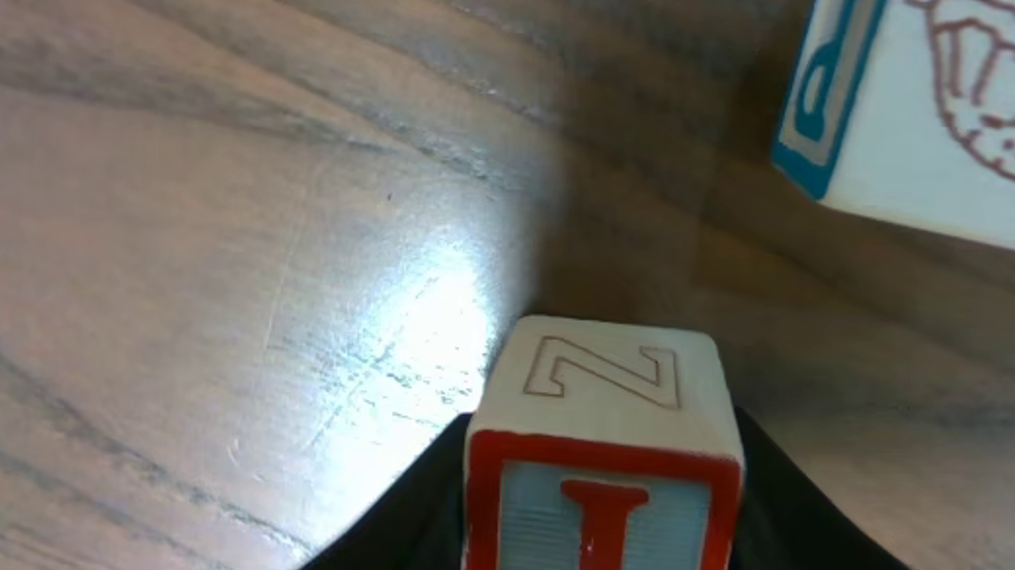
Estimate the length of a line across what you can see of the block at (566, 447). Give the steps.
Real size ≈ 3.0 cm
Edge pixels: (467, 447), (740, 447)
Size in pixels = 740 - 467 = 273 px
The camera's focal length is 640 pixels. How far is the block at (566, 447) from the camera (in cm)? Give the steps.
Distance from the camera = focal length × real size / size in pixels = 640 × 3.0 / 273 = 7.0 cm
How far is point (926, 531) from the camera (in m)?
0.101
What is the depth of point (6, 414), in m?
0.111
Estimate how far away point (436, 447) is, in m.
0.081
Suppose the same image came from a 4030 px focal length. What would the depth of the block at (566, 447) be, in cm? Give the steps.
Distance from the camera = focal length × real size / size in pixels = 4030 × 3.0 / 273 = 44.3 cm
